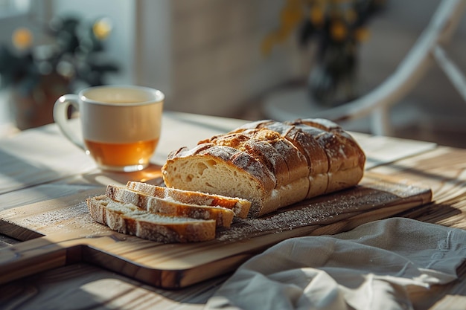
How far from the camera would you say the white ceramic mug is?
a) 57.3cm
b) 105.1cm
Answer:
b
how much farther is the mug handle seen at (63, 117) compared to point (208, 149)
a) 24.0cm
b) 15.2cm
Answer:
b
How far into the scene is the loaf of bread seen at (269, 163), counting from the camera?
a) 159.7cm
b) 95.7cm
Answer:
b
